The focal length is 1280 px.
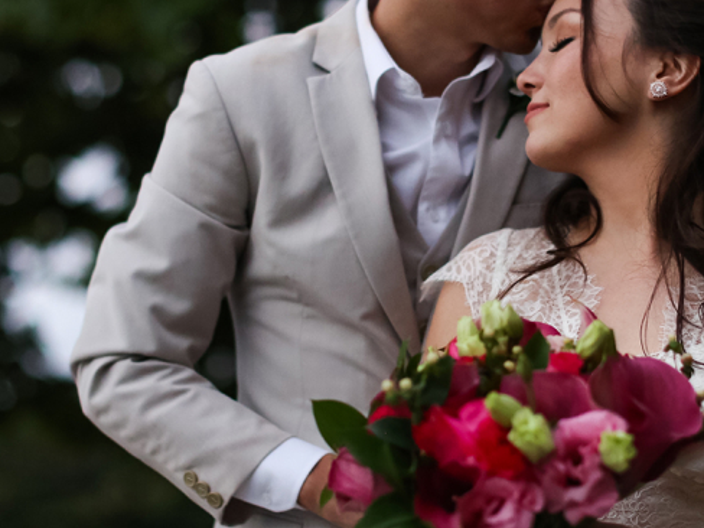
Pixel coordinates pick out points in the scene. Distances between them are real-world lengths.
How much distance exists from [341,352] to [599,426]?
3.45 feet

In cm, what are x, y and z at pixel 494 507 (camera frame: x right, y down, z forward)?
(18, 31, 166)

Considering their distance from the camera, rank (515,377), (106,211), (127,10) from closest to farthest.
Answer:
(515,377) < (127,10) < (106,211)

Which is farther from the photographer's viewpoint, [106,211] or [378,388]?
[106,211]

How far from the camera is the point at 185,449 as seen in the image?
8.30 feet

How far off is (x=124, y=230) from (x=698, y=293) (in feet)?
3.81

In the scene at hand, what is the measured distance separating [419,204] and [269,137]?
36cm

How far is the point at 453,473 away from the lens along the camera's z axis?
172 cm

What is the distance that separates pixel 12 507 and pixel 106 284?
8222 mm

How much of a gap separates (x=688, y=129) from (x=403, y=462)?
1036mm

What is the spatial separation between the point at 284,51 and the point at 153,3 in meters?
1.68

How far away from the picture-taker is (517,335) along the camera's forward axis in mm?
1808

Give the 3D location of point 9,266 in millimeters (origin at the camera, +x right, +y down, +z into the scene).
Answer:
(-1506, 7, 5715)

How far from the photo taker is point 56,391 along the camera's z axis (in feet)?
18.5

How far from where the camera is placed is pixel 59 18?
454cm

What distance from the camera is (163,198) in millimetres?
2642

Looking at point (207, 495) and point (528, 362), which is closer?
point (528, 362)

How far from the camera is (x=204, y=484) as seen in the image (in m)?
2.53

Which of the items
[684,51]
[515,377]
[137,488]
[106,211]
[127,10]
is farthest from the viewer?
[137,488]

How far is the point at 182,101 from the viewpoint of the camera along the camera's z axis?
2.75 metres

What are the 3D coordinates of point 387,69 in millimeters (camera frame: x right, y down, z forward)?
(77, -423, 2772)

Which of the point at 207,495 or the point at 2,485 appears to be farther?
the point at 2,485

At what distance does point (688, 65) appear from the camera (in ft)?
7.94
